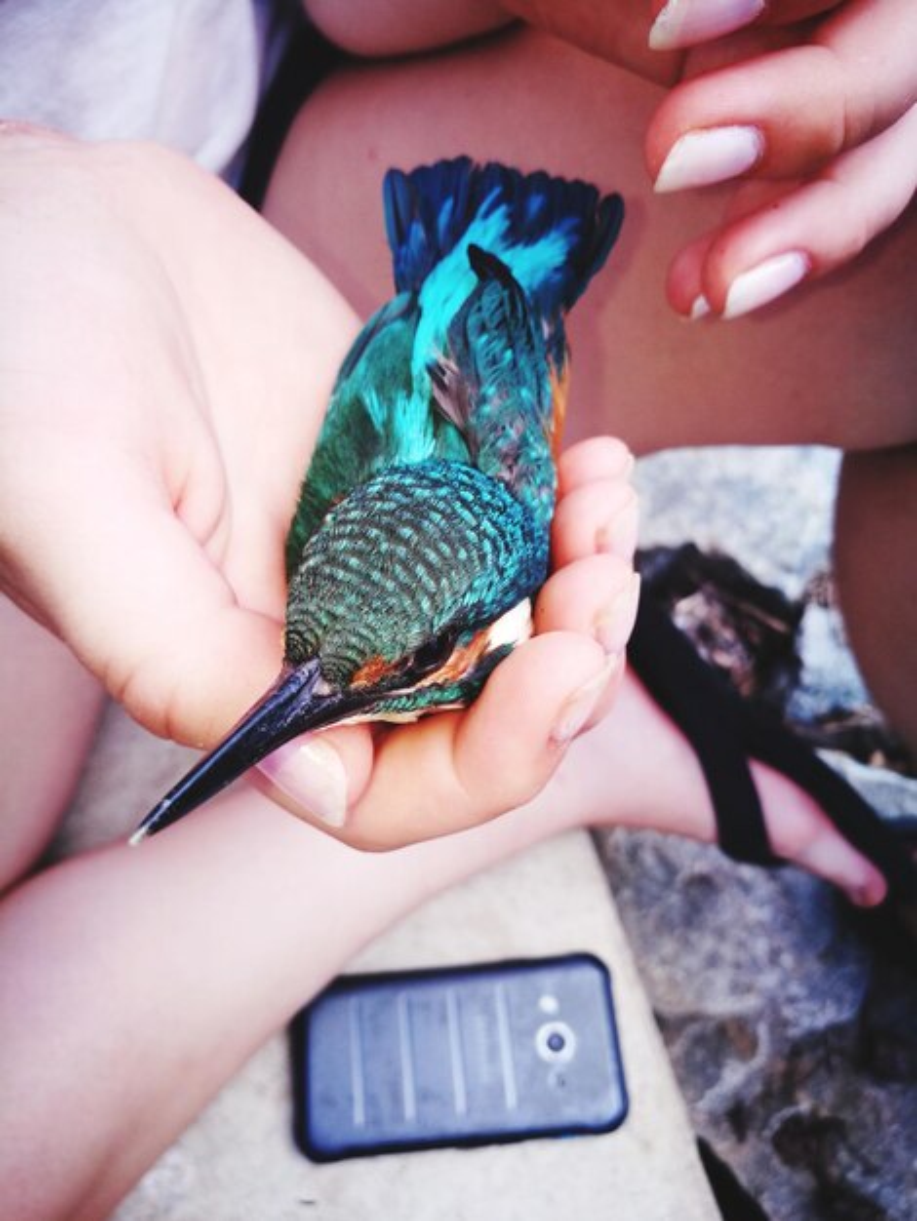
sensor-to-smartphone distance - 0.598 m.
measured distance the surface at (422, 49) to the surface at (611, 209) - 0.110 m.
sensor-to-surface at (180, 24) distance - 0.598 m.
real distance the smartphone near (457, 1056) to the surface at (180, 24) - 0.420 m.
the surface at (422, 49) depth from viewpoint - 0.655 m.
the surface at (383, 28) distance to camera - 0.635 m.
the surface at (611, 209) depth - 0.637 m.
